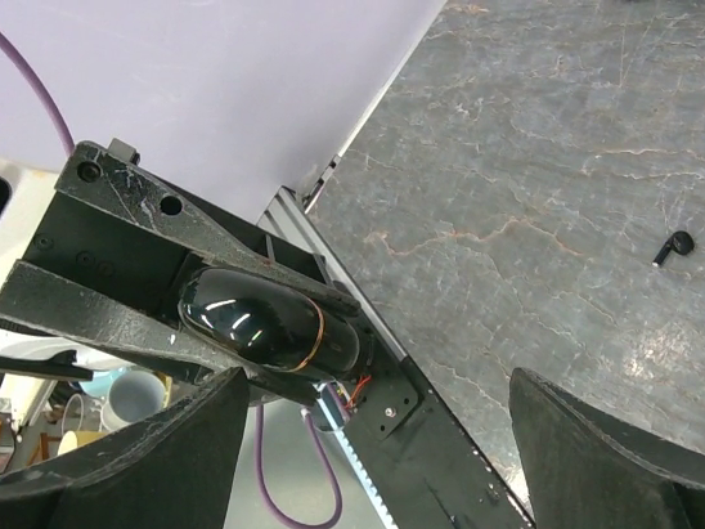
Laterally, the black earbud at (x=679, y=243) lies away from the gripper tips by 0.223 m to the right.
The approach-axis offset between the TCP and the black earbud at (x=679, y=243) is 0.196 m.
